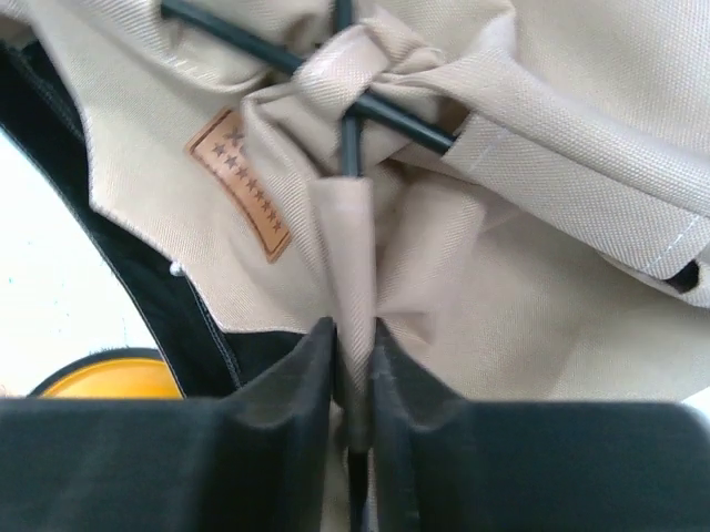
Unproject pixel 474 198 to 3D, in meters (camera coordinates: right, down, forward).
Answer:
(0.037, -0.022, 0.135)

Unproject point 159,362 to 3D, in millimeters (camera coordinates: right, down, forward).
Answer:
(-143, 67, 315)

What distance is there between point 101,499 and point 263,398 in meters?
0.051

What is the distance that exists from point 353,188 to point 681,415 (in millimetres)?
88

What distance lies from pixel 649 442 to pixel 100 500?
0.039 metres

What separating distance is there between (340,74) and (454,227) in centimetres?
5.5

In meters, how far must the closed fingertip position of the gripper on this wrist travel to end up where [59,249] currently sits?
0.272

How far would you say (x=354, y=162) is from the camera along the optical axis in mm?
122

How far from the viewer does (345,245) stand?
111 millimetres

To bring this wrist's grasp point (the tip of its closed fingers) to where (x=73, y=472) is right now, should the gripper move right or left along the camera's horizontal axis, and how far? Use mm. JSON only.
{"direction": "left", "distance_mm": 19}

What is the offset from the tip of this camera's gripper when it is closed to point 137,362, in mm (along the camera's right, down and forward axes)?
(-158, 48, 167)

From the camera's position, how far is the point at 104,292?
0.316 m

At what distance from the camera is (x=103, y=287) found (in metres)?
0.316

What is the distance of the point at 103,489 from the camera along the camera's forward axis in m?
0.030

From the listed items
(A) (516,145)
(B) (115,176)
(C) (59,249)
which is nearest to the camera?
(A) (516,145)

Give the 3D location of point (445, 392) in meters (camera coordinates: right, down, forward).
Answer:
(0.017, 0.024, 0.084)

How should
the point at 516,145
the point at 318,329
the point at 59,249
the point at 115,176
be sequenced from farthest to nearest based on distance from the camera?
the point at 59,249, the point at 115,176, the point at 318,329, the point at 516,145

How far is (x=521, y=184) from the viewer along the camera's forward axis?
112mm

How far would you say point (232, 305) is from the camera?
159 millimetres

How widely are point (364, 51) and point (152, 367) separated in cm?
28.2

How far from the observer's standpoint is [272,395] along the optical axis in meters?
0.081

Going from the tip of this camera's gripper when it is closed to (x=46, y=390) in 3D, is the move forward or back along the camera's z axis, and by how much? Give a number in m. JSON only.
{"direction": "forward", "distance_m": 0.169}

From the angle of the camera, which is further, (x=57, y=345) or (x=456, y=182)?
(x=57, y=345)

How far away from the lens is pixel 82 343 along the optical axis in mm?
318

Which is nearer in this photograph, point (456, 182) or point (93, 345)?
point (456, 182)
